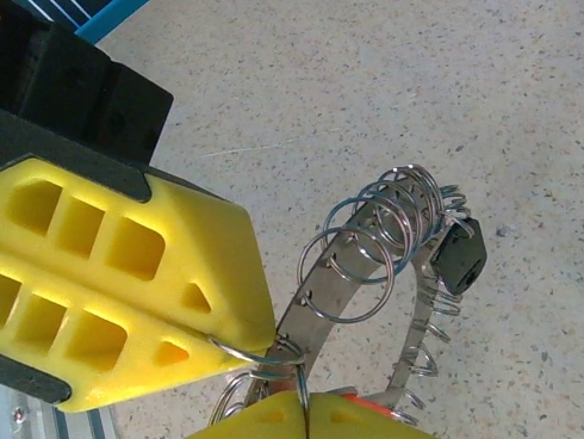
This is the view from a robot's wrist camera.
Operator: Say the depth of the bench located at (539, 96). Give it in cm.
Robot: 29.3 cm
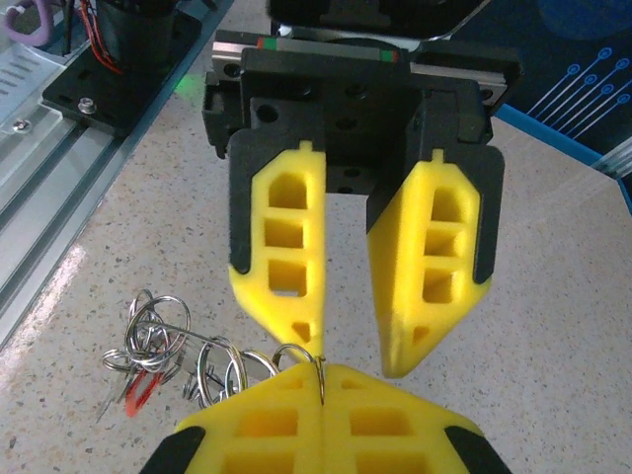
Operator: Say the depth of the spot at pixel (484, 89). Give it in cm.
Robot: 12.5 cm
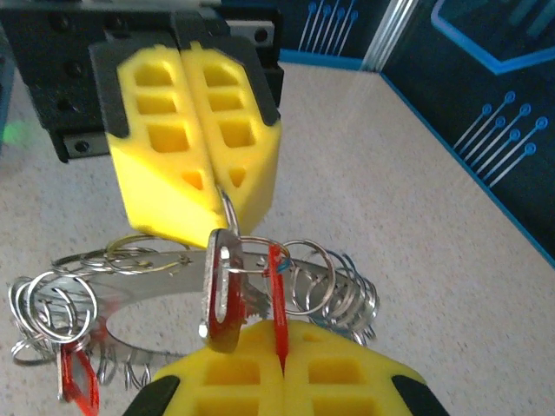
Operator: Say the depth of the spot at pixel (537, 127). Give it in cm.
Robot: 56.0 cm
